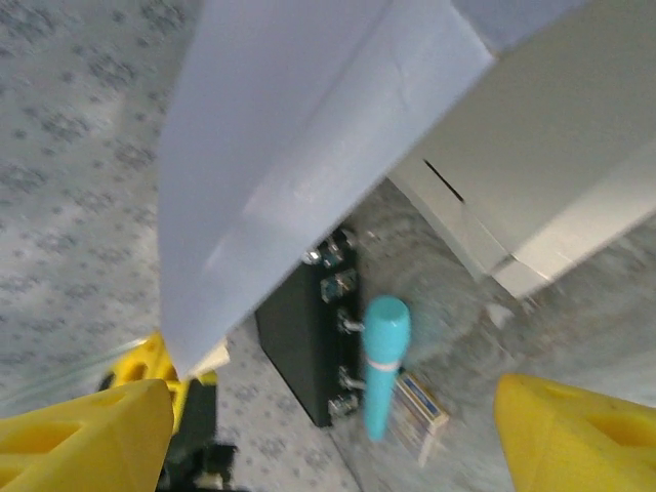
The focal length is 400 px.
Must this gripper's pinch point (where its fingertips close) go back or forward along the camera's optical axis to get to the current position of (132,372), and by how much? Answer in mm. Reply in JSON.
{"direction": "forward", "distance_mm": 112}

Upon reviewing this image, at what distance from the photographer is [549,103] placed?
21.1 cm

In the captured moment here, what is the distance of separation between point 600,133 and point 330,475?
2.324ft

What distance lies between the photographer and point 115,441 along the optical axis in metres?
0.07

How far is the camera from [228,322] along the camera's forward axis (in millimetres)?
153

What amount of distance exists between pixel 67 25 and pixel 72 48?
23 millimetres

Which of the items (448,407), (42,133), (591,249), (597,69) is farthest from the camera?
(42,133)

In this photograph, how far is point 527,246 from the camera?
9.57 inches

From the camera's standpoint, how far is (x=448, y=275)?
0.32 meters

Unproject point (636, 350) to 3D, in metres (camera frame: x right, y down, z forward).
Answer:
(0.165, 0.056, 0.213)

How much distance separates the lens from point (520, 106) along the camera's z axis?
226 mm

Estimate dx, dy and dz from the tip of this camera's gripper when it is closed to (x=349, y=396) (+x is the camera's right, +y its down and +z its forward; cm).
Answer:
(2.4, 15.9, 42.6)

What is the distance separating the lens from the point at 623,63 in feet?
0.58

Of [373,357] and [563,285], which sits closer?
[563,285]

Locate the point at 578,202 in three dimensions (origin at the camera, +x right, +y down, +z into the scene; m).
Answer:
(0.135, -0.024, 0.214)

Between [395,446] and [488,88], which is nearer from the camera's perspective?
[488,88]

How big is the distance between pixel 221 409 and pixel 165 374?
629 millimetres

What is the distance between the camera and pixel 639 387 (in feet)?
0.71

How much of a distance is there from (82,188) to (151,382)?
54.0 cm

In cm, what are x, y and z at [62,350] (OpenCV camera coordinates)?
(-48.7, 18.9, 72.2)

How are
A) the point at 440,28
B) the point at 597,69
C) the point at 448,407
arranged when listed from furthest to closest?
1. the point at 448,407
2. the point at 597,69
3. the point at 440,28

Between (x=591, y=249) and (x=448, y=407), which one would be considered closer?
(x=591, y=249)

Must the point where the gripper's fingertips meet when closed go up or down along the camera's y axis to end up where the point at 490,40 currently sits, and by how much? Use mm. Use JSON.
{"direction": "up", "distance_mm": 69}

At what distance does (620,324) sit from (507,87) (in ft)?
0.48

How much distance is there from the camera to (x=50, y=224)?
54.2cm

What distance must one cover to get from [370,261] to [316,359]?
137 millimetres

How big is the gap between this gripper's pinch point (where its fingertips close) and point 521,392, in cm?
4.1
